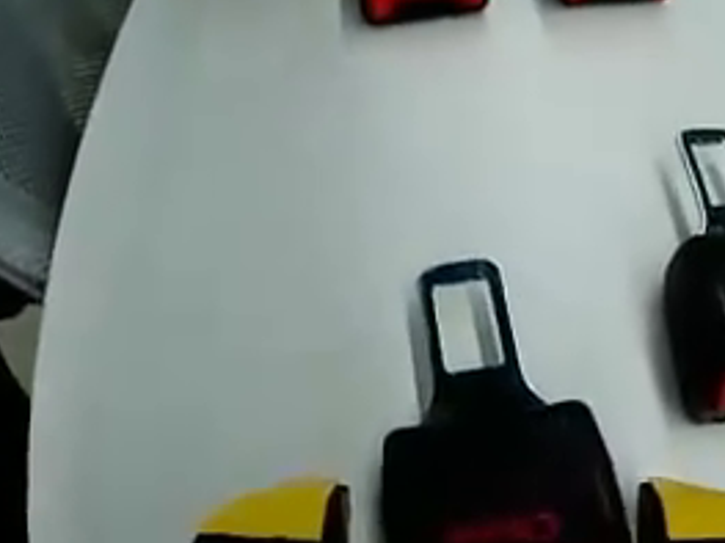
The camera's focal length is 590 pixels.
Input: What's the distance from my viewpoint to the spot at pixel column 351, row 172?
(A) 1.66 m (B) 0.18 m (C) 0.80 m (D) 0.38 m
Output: B
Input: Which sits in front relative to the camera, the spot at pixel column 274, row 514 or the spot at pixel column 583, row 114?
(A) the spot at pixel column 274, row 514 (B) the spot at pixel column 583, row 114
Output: A
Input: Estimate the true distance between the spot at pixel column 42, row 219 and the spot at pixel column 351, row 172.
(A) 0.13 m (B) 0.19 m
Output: A
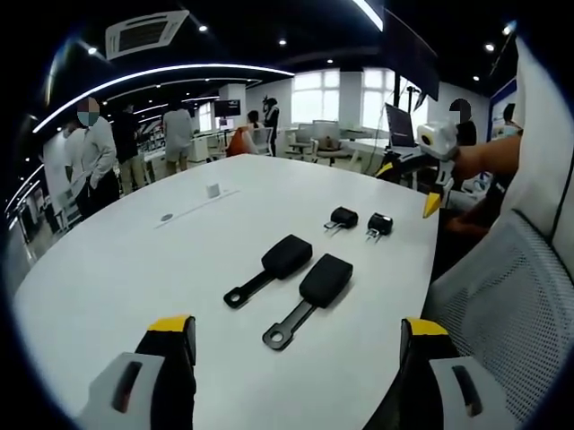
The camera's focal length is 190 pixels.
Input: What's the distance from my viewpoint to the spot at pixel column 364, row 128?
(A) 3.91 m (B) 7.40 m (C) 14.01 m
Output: A
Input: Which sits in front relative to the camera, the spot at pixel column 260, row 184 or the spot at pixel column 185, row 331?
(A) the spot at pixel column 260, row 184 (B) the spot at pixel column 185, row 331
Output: B
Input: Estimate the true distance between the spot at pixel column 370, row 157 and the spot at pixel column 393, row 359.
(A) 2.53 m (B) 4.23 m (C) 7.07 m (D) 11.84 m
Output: A
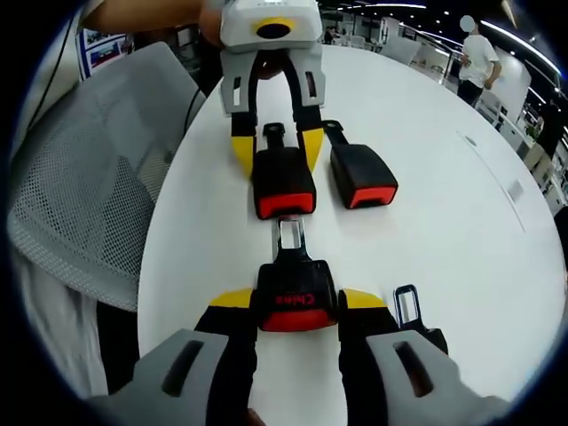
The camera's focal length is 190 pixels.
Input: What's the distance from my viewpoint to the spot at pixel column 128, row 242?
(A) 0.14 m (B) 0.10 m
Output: A
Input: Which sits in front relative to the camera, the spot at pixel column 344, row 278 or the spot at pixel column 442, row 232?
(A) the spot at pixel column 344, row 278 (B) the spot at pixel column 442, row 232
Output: A
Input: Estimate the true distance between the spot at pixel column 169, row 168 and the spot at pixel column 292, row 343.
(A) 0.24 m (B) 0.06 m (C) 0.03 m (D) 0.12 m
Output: A
